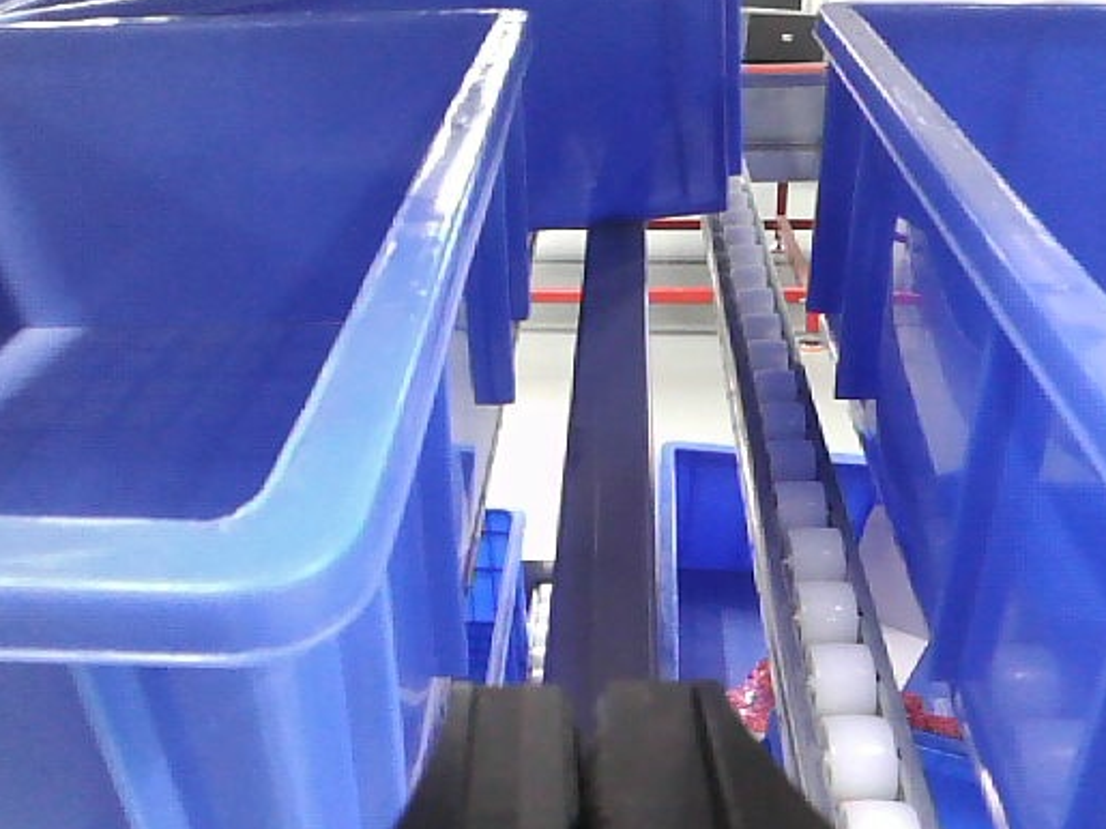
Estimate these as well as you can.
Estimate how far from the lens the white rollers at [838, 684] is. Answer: About 0.395 metres.
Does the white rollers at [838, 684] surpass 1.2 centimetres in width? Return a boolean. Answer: True
